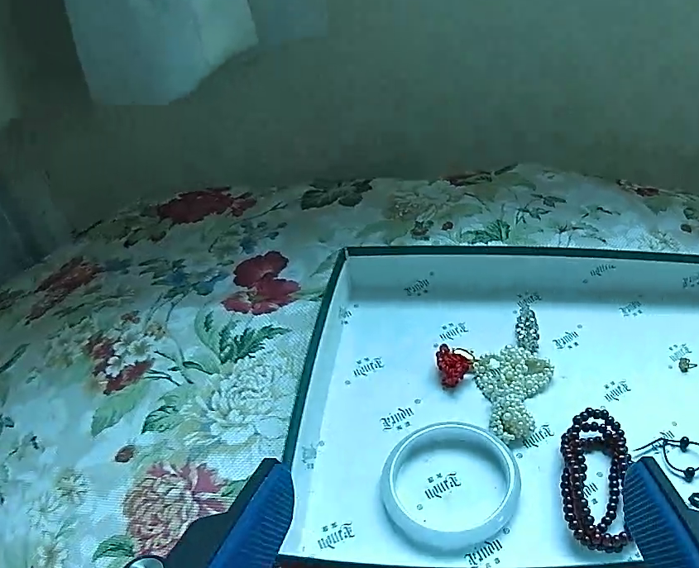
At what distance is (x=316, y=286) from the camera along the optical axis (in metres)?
0.393

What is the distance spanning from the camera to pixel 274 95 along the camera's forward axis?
1.692 ft

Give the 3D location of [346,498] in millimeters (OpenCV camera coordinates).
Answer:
(-5, 108, 243)

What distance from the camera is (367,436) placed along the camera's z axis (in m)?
0.271

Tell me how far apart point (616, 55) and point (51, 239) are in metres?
0.779

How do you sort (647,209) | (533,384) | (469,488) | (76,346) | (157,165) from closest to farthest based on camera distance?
1. (469,488)
2. (533,384)
3. (76,346)
4. (647,209)
5. (157,165)

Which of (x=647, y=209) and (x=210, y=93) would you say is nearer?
(x=647, y=209)

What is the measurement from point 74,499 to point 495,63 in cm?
51.8

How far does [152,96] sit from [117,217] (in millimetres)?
259

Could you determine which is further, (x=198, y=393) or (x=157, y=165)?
(x=157, y=165)

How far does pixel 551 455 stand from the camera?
241mm

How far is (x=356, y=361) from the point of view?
1.027 feet

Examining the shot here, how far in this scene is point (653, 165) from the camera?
498 millimetres

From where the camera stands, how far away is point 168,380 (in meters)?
0.327

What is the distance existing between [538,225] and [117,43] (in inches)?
14.23

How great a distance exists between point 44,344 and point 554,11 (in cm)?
55.9

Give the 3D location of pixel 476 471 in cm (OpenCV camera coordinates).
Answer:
(6.3, 9.6, 24.2)

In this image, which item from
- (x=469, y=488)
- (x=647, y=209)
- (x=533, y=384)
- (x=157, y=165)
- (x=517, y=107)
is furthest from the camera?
(x=157, y=165)

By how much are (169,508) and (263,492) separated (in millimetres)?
188

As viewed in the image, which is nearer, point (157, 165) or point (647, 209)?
point (647, 209)

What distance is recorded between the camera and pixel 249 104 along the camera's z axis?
52.2 cm

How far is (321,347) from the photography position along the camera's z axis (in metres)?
0.294

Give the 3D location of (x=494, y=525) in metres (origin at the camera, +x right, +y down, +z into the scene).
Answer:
(0.064, 0.112, 0.210)
